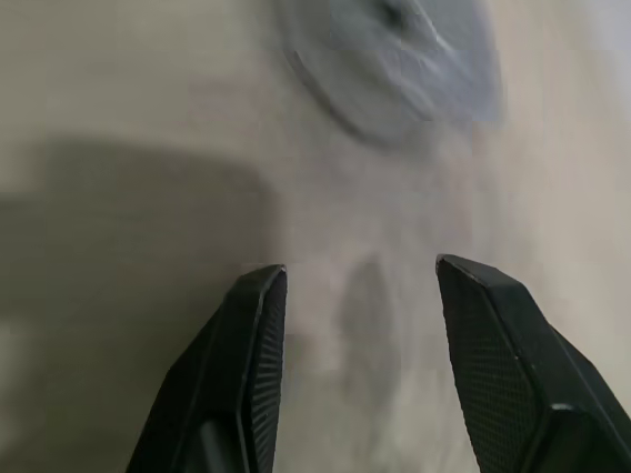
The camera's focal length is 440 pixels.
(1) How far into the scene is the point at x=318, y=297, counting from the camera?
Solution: That's 4.4 in.
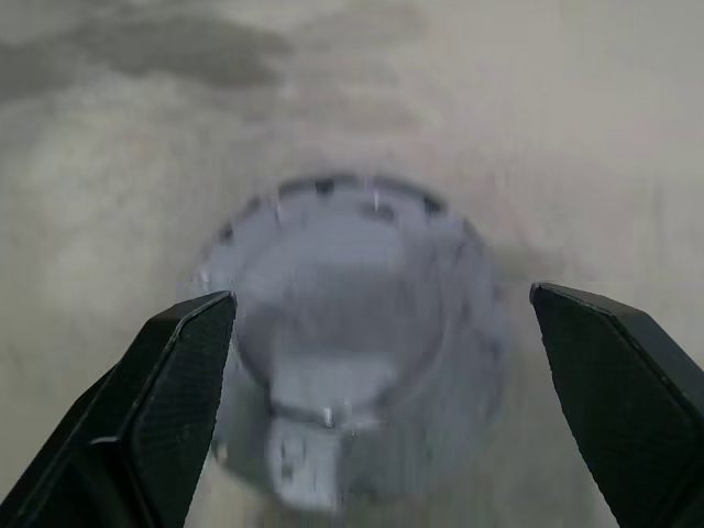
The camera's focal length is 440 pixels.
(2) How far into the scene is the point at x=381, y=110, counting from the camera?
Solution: That's 6.4 in.
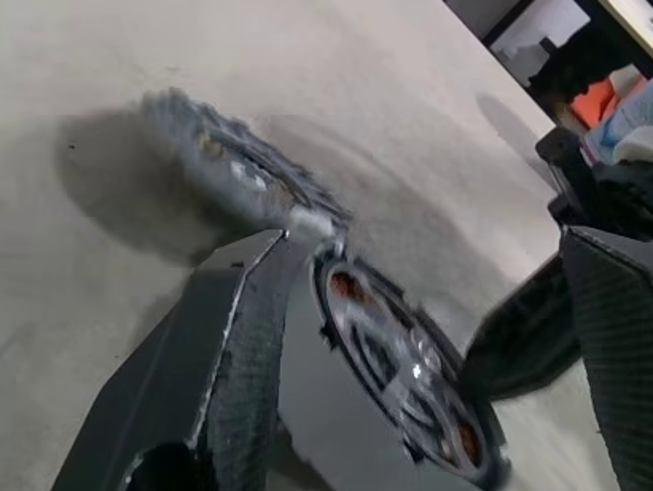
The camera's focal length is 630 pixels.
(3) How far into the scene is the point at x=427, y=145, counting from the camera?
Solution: That's 12.4 in.
